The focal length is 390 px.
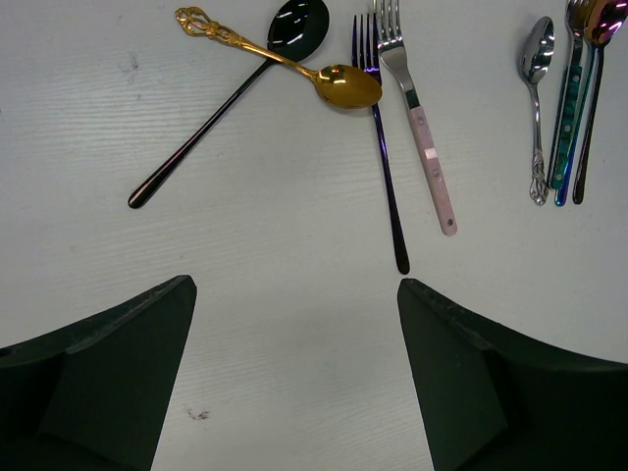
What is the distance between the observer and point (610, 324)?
396mm

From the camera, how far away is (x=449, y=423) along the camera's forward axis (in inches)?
3.85

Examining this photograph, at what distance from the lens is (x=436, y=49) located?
0.327 m

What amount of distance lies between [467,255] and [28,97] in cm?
36.8

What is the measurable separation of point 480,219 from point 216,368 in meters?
0.265

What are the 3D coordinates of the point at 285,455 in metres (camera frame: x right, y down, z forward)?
(-0.021, 0.183, 0.326)

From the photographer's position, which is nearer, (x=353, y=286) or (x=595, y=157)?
(x=353, y=286)

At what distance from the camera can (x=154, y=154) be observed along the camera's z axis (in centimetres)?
28.3

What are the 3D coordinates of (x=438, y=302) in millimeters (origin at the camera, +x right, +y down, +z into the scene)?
(38, 18, 113)

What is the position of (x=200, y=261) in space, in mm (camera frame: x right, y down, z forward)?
(-85, 15, 297)

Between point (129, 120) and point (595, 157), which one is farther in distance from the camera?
point (595, 157)

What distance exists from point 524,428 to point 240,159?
0.879 ft

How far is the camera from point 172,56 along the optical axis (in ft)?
0.919

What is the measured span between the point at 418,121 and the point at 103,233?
0.866ft

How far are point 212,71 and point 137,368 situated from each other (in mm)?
248

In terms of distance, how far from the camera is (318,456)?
0.333 meters

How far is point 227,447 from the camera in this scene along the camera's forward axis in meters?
0.314

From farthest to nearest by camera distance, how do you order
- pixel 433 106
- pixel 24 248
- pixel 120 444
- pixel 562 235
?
pixel 562 235
pixel 433 106
pixel 24 248
pixel 120 444

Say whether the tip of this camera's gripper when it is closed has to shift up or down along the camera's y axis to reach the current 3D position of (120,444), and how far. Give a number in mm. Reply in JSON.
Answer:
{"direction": "down", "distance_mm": 33}

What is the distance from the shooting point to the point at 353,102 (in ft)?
0.983

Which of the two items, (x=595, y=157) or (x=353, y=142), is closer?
(x=353, y=142)

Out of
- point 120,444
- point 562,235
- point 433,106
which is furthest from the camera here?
point 562,235

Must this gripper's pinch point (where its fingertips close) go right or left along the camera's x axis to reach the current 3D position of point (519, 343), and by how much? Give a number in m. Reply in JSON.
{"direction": "right", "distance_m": 0.051}

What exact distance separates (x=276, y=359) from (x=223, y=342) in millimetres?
46

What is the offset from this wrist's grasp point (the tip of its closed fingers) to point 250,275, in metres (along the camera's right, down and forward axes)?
(-0.042, 0.010, 0.158)

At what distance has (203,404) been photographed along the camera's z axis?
0.306 metres

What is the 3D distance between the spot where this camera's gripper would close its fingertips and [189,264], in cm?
17.0
